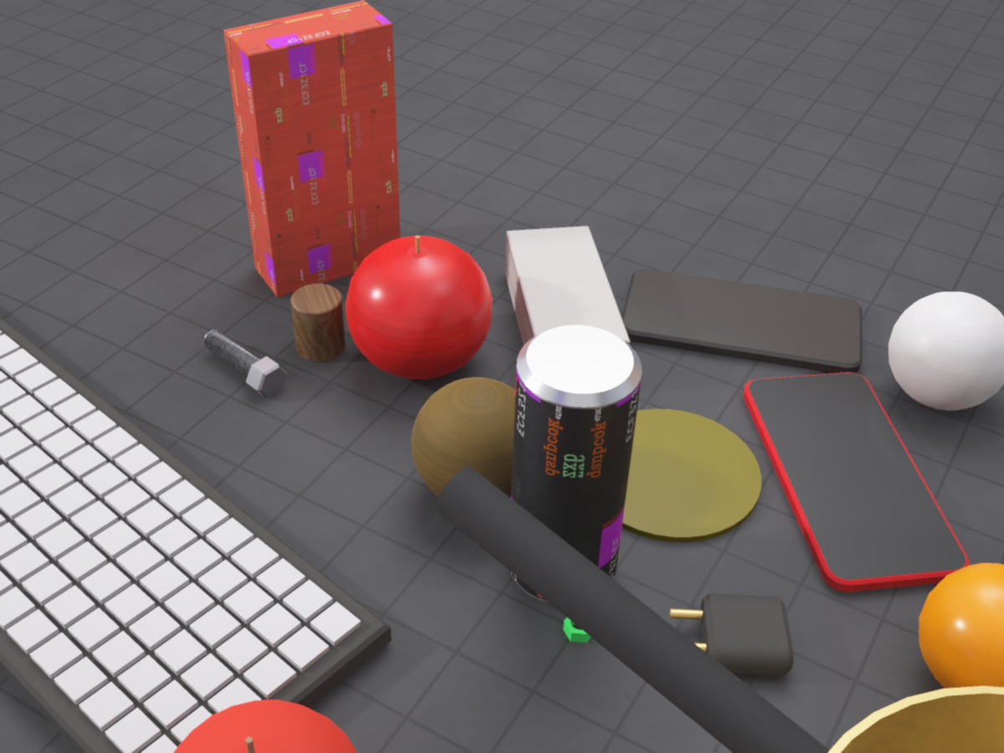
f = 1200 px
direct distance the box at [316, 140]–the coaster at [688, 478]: 29 centimeters
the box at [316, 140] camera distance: 70 centimeters
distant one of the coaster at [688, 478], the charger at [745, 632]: The coaster
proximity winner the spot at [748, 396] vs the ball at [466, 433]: The ball at [466, 433]
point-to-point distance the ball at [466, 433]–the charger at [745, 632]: 16 centimeters
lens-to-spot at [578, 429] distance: 49 centimeters
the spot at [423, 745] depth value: 51 centimeters
